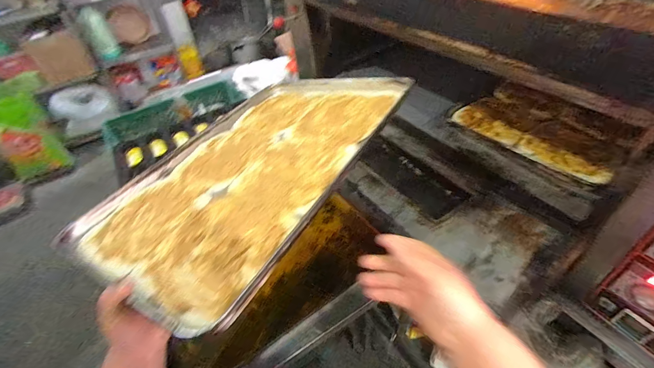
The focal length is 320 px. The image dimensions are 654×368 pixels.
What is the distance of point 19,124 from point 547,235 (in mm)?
2753

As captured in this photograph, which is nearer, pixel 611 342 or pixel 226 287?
pixel 226 287

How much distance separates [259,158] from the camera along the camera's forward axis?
1.933ft

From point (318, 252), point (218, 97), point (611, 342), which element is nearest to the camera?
point (611, 342)

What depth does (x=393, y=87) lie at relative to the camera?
2.231ft

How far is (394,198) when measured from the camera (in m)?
0.724

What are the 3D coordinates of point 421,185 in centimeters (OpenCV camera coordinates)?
(24.3, 0.3, 82.1)

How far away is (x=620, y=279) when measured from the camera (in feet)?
1.809

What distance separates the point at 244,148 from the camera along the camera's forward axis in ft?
2.089

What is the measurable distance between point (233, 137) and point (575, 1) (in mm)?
620

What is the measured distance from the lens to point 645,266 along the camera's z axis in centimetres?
50.9

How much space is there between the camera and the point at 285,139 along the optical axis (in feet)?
2.054

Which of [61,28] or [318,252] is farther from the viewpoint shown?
[61,28]

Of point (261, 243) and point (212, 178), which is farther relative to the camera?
point (212, 178)

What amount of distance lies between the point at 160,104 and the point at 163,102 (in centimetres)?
2.0

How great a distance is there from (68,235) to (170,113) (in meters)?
1.220

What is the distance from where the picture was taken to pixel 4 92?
6.104ft

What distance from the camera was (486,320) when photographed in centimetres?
31.2

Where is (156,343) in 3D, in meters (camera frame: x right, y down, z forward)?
(-0.209, 0.196, 0.395)

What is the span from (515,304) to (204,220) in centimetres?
52.6

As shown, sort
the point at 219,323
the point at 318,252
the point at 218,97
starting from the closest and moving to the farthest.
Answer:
the point at 219,323 < the point at 318,252 < the point at 218,97

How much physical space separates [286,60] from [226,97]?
14.57 inches

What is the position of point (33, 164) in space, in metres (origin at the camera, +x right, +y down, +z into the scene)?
(-1.850, -0.125, 2.026)
